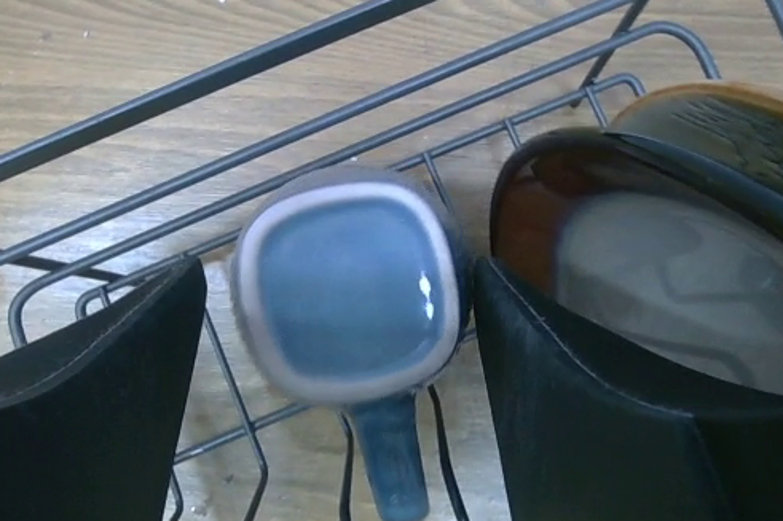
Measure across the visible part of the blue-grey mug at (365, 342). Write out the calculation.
True size ~ 4.4 cm
Opposite edges: (235, 316), (450, 360)
Size in the image = sqrt((450 - 235)**2 + (360 - 316)**2) = 219 px
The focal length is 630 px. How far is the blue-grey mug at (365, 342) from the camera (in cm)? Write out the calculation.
Distance = focal length * true size / size in the image = 630 * 4.4 / 219 = 12.7 cm
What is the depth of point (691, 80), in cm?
23.6
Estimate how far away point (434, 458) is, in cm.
22.6
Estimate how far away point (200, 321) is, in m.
0.146
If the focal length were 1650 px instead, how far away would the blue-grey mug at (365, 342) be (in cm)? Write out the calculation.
Distance = focal length * true size / size in the image = 1650 * 4.4 / 219 = 33.2 cm
